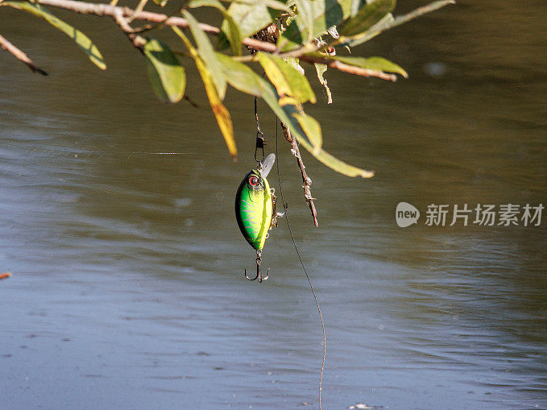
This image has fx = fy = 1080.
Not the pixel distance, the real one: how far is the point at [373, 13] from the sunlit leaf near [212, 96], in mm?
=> ~106 mm
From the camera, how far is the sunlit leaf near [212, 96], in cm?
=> ~61.0 cm
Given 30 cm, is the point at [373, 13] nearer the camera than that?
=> No
